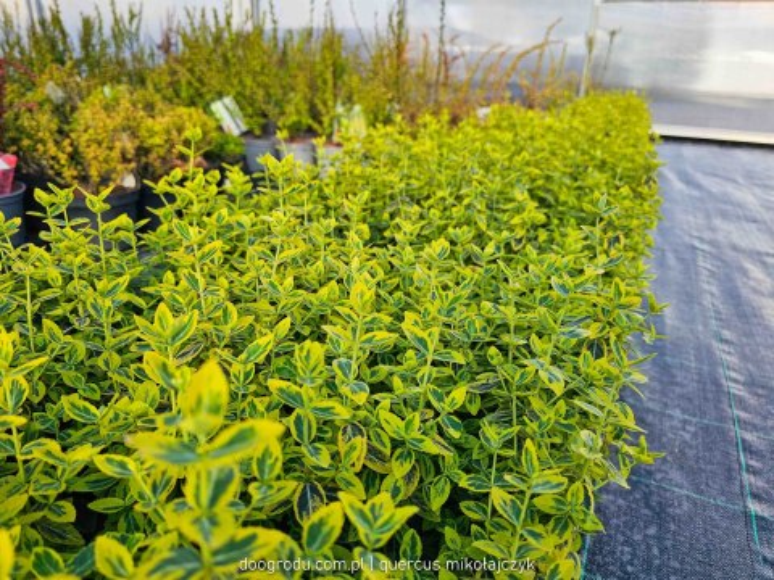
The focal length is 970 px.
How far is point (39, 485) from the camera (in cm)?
44.6
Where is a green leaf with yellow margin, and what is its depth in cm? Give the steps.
Position in the image: (205, 400)
Edge pixels: (197, 435), (215, 361)
Size in the image = √((215 − 197)² + (435 − 361)²) = 76 px
True size ≈ 2.6 cm
Depth = focal length × true size ÷ size in the image = 970 × 2.6 ÷ 76 = 33.2 cm
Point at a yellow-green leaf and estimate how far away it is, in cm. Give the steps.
Position in the image: (241, 440)
Edge pixels: (203, 456), (281, 424)
Size in the image = √((281 − 203)² + (456 − 424)²) = 84 px
True size ≈ 2.8 cm
Depth = focal length × true size ÷ size in the image = 970 × 2.8 ÷ 84 = 32.3 cm
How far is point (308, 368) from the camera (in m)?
0.48
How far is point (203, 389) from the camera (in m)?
0.33
